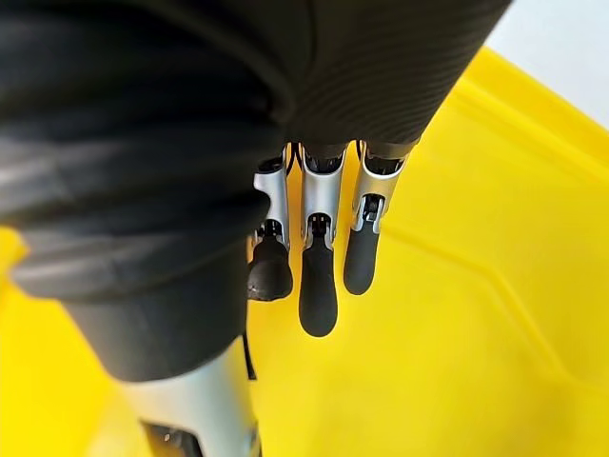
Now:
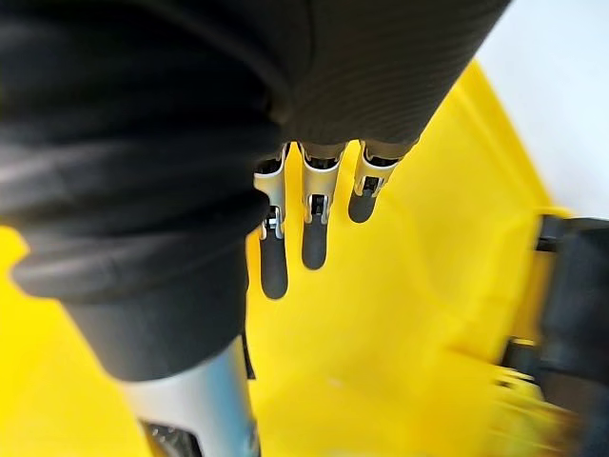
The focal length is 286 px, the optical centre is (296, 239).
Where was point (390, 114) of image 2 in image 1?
on the gripper
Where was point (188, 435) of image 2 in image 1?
on the gripper
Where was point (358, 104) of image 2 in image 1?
on the gripper
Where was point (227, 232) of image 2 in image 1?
on the gripper
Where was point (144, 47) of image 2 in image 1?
on the gripper
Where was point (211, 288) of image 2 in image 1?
on the gripper
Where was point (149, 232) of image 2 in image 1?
on the gripper
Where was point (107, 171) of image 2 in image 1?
on the gripper
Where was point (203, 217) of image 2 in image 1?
on the gripper
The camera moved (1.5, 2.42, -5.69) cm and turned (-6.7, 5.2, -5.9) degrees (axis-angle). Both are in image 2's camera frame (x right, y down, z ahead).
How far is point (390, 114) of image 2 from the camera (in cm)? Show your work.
Same point in image 1: it moves with the camera, so can't triangulate
Estimated depth: about 7.2 cm
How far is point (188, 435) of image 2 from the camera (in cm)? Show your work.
Same point in image 1: it moves with the camera, so can't triangulate
Estimated depth: about 6.0 cm
